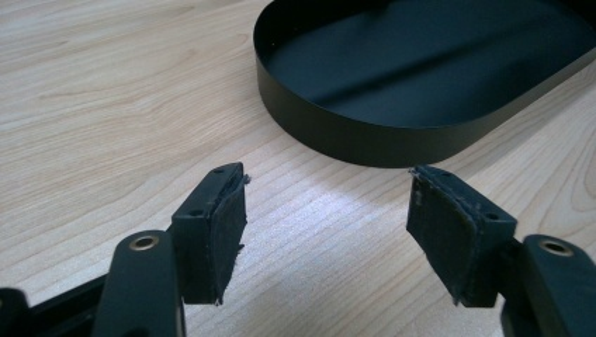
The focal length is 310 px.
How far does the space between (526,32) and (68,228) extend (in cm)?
33.3

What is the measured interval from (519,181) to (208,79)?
0.190 meters

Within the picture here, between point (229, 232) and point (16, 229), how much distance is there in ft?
0.390

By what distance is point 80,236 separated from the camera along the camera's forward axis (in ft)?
0.437

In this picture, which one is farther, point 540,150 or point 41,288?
point 540,150

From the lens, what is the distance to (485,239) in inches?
2.56

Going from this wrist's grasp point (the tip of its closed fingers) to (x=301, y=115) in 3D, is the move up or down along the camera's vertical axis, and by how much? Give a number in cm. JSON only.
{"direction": "up", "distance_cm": 3.4}

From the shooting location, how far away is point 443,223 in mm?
78

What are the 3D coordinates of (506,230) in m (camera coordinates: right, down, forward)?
(0.044, 0.013, 0.064)

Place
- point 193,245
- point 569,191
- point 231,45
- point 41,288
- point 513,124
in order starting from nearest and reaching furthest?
point 193,245 < point 41,288 < point 569,191 < point 513,124 < point 231,45

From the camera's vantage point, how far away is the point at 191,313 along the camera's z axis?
0.117m

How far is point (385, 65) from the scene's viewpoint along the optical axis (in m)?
0.210

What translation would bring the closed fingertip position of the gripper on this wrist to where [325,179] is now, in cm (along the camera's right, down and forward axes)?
(0.4, -0.2, 4.2)

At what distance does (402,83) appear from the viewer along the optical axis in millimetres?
199

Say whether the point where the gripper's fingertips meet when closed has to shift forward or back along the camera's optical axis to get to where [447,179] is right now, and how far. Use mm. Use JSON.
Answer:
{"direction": "back", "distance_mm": 30}

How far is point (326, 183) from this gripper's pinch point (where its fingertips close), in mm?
41

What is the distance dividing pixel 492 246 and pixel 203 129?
0.489ft

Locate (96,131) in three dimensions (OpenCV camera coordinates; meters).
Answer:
(-0.113, -0.021, 0.170)

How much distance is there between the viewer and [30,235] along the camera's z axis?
133 mm

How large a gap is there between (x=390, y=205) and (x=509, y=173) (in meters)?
0.070

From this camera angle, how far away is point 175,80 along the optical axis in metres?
0.197

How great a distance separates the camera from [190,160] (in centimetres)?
16.0

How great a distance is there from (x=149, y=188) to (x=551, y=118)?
23.4cm

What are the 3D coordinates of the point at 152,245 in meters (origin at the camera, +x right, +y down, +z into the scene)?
(-0.031, 0.016, 0.065)

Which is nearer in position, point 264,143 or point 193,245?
point 193,245

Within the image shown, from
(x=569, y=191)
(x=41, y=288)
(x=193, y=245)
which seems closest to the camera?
(x=193, y=245)
